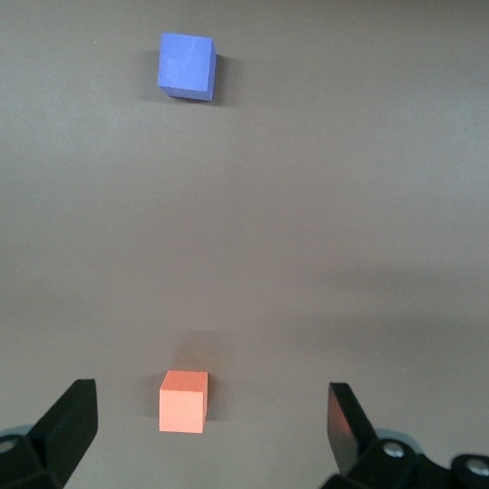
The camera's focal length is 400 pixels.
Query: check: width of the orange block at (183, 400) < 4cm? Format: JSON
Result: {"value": false}
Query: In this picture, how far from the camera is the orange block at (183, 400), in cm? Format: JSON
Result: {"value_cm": 53.0}
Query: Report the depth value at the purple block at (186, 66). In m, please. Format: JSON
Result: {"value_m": 0.452}
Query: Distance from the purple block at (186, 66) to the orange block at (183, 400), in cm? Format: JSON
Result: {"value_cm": 42.3}
